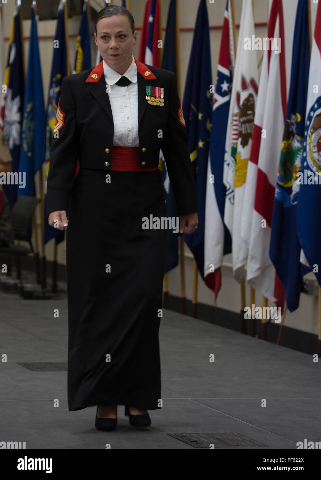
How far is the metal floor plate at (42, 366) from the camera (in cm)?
855.8
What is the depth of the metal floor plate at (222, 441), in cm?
593.4
